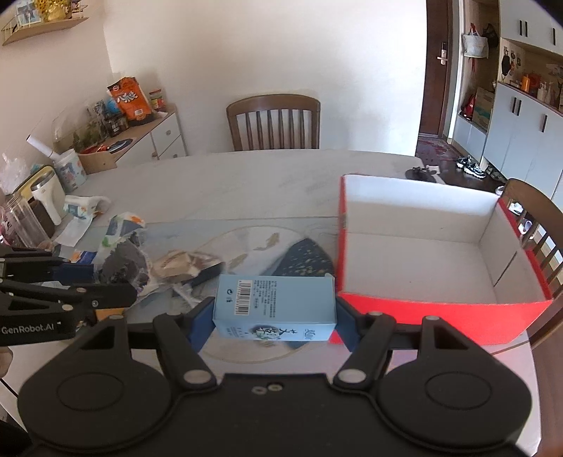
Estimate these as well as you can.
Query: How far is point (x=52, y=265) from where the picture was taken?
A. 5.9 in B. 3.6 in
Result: A
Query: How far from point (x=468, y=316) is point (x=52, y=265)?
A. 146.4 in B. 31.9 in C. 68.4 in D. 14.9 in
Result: D
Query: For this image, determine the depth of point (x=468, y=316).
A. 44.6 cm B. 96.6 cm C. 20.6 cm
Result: C
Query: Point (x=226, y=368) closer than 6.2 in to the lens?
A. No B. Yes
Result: A
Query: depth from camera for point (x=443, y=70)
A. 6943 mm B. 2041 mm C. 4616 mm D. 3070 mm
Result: B
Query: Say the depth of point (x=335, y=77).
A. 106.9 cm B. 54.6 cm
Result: A
